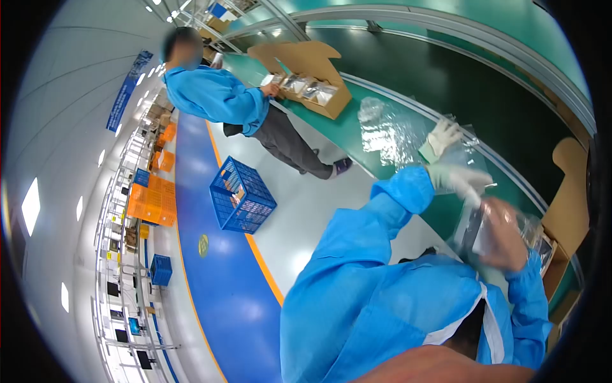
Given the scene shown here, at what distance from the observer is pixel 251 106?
93.1 centimetres

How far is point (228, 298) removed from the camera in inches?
88.09

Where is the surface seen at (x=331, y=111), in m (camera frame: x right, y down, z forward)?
(0.123, -0.309, 0.808)

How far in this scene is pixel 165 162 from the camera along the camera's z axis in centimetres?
666.2

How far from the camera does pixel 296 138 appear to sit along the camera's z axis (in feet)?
4.40

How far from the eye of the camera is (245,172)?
2.19 m

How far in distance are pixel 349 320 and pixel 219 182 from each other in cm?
254.2

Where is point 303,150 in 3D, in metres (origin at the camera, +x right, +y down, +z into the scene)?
(0.005, -0.242, 1.433)

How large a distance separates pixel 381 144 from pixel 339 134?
0.21 m

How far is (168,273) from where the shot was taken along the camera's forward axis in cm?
420.1

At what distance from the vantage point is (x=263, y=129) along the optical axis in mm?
1134

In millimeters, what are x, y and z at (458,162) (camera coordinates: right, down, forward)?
(506, -66, 488)

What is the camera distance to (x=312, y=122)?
0.97 metres

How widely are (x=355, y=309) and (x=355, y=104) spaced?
820 millimetres

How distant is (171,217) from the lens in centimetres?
453.4

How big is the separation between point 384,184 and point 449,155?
0.36m
